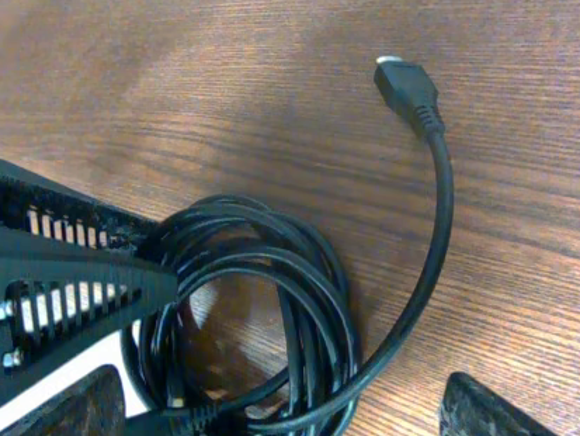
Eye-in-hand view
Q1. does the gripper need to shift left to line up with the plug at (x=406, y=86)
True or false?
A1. False

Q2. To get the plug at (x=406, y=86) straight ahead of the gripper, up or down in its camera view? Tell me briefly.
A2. Looks like up.

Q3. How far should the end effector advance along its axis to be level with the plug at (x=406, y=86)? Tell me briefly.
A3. Around 13.4 cm forward.

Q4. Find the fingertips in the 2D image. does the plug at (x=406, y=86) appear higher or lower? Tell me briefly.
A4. In the 2D image, the plug at (x=406, y=86) appears higher than the fingertips.

